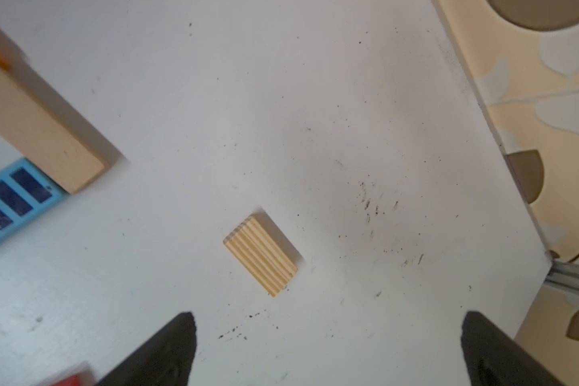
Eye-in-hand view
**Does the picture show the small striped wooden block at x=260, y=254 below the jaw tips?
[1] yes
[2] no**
[2] no

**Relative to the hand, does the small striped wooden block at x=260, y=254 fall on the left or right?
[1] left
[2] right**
[1] left

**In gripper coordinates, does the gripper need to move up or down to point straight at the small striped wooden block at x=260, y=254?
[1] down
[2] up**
[1] down

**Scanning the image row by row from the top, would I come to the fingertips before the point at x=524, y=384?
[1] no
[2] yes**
[2] yes

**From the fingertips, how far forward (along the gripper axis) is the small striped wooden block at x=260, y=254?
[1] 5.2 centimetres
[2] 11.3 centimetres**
[2] 11.3 centimetres

